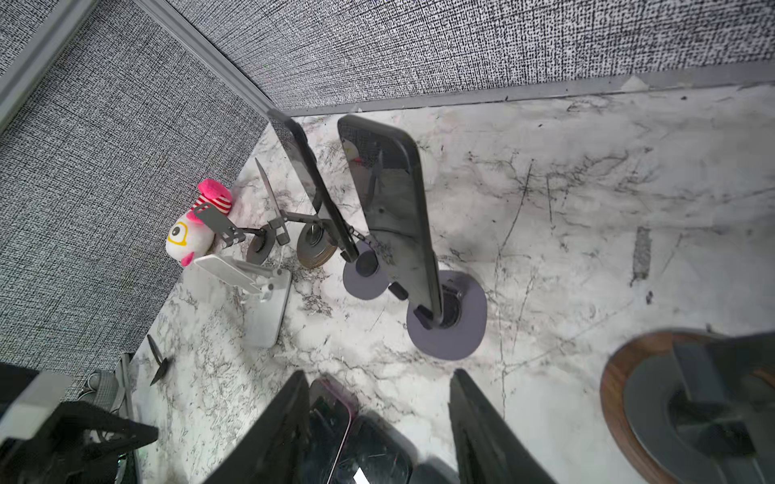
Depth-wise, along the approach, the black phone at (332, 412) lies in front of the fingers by 11.6 centimeters.
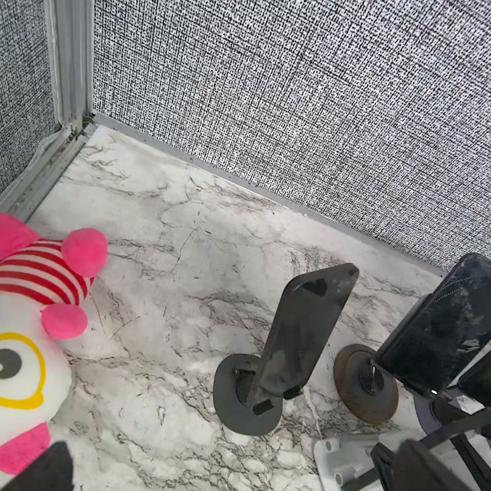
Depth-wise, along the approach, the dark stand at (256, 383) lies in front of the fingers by 15.3 centimeters.
